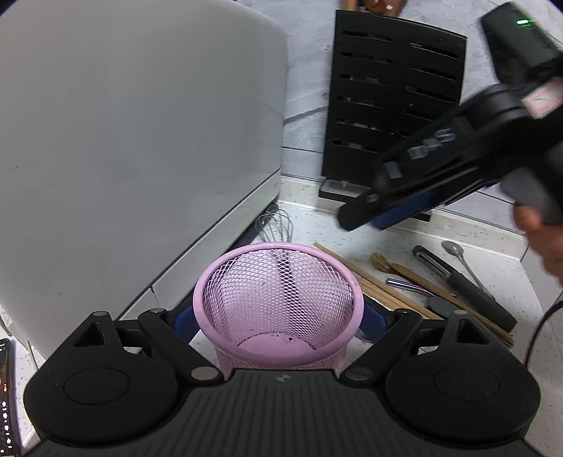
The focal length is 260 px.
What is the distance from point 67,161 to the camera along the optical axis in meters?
0.099

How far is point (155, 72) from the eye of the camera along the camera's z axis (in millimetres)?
132

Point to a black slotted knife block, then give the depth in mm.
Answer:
[393, 88], 261 mm

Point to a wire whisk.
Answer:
(276, 225)

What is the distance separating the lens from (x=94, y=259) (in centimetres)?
12.8

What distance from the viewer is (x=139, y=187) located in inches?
6.00

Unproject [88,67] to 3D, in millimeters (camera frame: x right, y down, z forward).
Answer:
(-105, -93, 90)

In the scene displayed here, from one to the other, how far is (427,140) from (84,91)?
17.6 centimetres

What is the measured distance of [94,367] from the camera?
54 millimetres

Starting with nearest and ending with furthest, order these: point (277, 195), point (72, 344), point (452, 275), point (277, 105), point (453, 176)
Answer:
point (72, 344) → point (453, 176) → point (452, 275) → point (277, 105) → point (277, 195)

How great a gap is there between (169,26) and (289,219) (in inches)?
12.34

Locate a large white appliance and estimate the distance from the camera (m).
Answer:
(140,140), 0.141 m

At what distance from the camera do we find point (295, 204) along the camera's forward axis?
441 millimetres

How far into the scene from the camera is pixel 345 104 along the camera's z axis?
29.2 centimetres

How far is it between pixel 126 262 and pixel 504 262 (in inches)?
20.11

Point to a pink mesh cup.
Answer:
[277, 248]

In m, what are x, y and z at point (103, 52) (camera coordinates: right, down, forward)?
(-0.101, -0.104, 0.094)

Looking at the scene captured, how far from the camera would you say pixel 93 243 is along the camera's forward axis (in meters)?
0.126

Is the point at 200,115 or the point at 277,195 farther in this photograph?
the point at 277,195

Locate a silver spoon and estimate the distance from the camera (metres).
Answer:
[457, 251], 0.346 metres

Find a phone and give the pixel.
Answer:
(7, 386)

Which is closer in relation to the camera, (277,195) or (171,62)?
(171,62)
